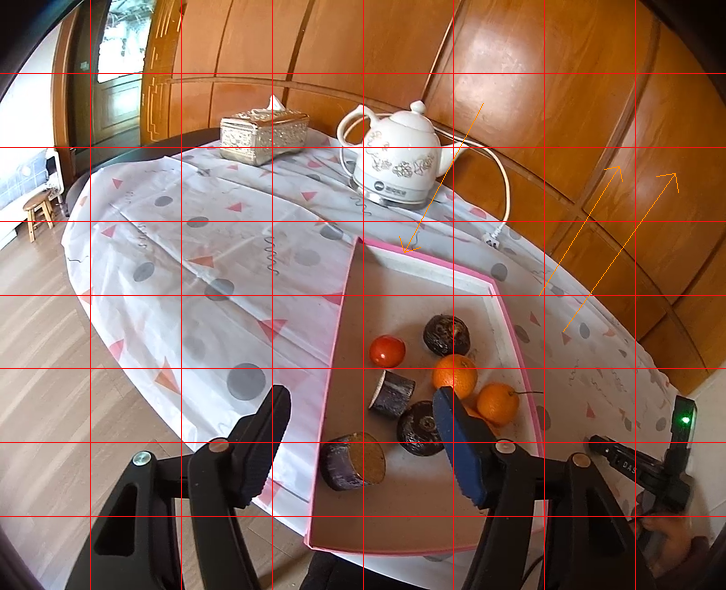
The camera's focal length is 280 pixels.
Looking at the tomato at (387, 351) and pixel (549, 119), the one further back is pixel (549, 119).
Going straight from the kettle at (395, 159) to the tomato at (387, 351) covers 0.337 metres.
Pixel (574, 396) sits 0.287 metres from the camera.
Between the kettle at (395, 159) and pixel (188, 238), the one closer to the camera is pixel (188, 238).
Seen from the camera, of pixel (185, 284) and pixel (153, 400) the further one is pixel (185, 284).
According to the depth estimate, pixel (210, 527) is 0.041 metres from the camera.
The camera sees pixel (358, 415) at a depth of 0.200 metres.
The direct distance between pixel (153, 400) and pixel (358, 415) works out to 0.178 metres.
